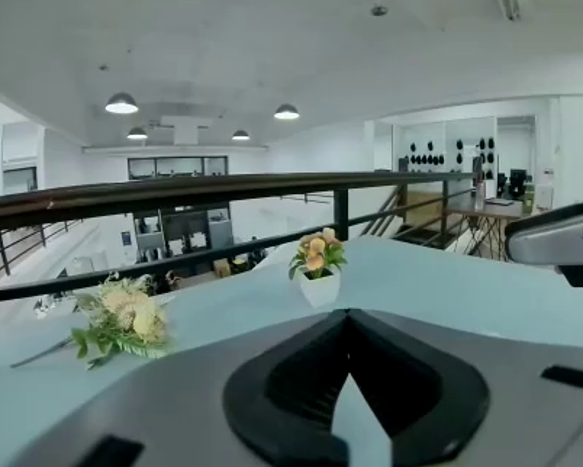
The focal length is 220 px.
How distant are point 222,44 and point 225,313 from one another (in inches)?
171.46

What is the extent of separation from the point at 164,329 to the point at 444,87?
3928 mm

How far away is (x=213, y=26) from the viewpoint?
253.5 cm

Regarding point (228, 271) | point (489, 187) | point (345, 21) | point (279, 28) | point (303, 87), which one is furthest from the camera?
point (228, 271)

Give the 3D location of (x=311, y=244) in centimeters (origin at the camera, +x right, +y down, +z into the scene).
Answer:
(3.7, 2.1, 42.2)

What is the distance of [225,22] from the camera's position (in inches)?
96.59

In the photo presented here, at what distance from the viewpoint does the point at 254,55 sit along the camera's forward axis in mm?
3354

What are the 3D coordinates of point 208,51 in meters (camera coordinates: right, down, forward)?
(-1.685, -3.149, 3.151)

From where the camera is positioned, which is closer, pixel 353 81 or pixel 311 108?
pixel 353 81

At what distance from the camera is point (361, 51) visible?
3049 millimetres

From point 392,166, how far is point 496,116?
254.9cm

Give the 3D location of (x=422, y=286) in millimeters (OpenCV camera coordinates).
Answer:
(296, 133, 448)

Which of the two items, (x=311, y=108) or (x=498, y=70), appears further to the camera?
(x=311, y=108)

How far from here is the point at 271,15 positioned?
231.8 cm

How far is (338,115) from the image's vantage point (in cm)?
405.4

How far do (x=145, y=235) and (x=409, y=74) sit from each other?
26.026 ft

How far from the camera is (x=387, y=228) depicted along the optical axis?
138.74 inches

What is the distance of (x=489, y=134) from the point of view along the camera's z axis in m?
3.02

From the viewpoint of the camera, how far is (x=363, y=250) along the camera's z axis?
2.378 ft

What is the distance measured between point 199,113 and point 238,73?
1873mm

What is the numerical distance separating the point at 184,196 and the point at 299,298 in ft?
1.32

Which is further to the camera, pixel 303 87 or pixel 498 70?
pixel 303 87

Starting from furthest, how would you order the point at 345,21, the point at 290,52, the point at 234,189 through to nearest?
the point at 290,52 > the point at 345,21 > the point at 234,189
